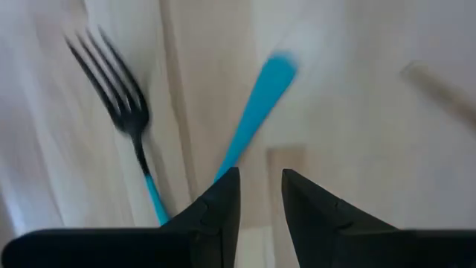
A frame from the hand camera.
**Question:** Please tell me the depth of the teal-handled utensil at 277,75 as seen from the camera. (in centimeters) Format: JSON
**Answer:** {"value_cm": 13.6}

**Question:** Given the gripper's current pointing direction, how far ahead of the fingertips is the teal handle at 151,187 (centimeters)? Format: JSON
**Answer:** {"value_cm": 3.0}

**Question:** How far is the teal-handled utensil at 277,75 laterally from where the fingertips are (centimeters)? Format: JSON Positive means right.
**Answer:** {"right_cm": 1.1}

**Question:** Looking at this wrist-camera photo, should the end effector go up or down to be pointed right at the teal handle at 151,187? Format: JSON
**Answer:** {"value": "down"}

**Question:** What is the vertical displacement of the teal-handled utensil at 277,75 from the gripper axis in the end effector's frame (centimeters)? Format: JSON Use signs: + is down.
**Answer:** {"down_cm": -4.1}

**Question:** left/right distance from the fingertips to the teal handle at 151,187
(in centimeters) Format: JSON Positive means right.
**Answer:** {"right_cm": -6.4}

